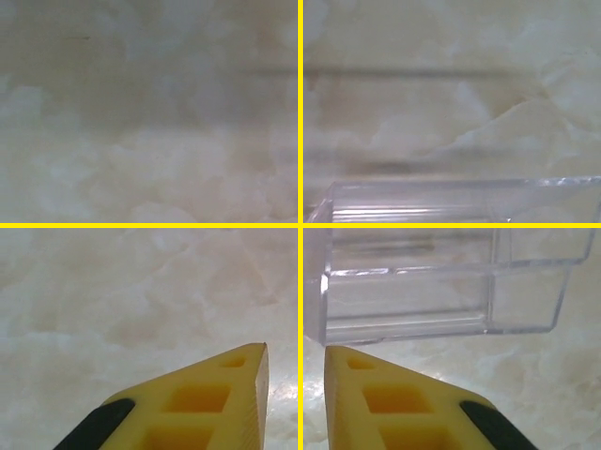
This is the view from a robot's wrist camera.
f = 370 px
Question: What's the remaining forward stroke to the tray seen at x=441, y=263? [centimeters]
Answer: 9.9 centimetres

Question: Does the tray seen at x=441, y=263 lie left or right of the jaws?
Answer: right

